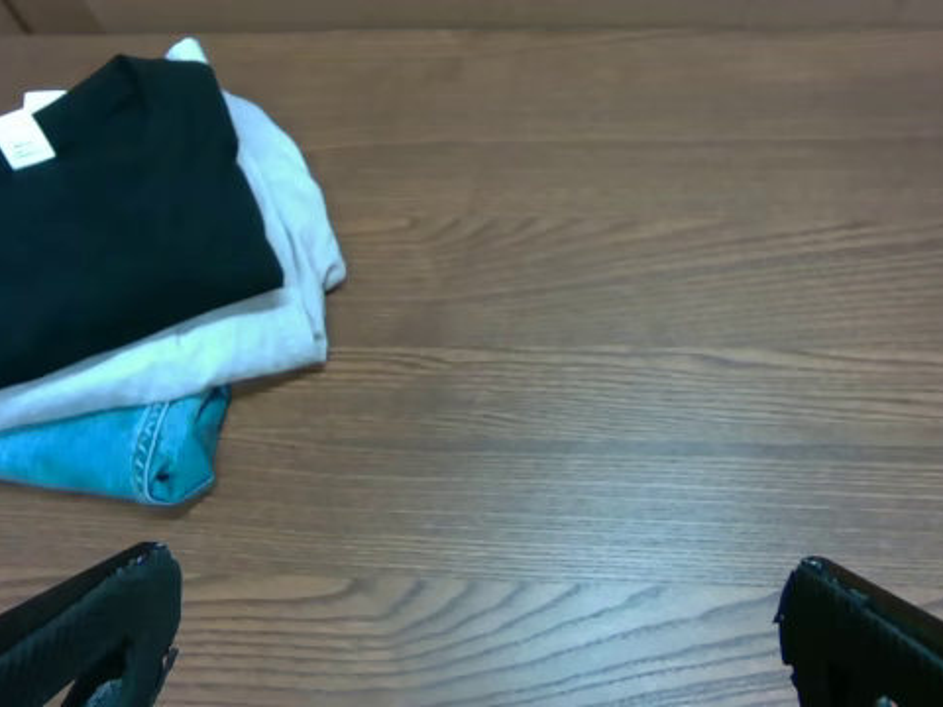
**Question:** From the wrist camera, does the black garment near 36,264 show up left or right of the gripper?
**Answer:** For the black garment near 36,264, it's left.

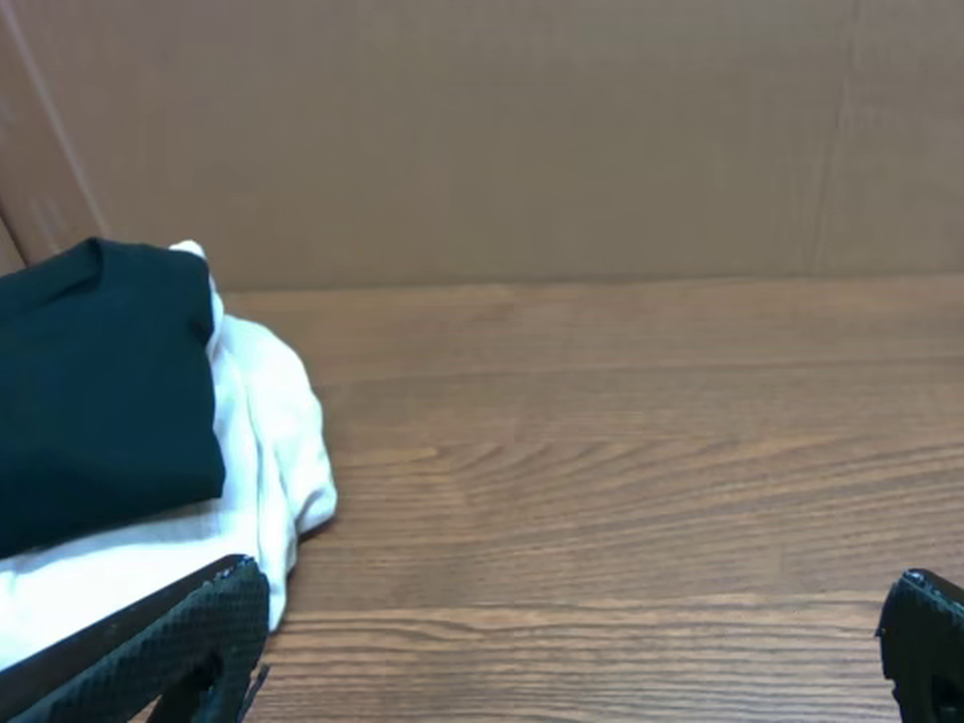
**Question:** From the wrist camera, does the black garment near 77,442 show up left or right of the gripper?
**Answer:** For the black garment near 77,442, it's left.

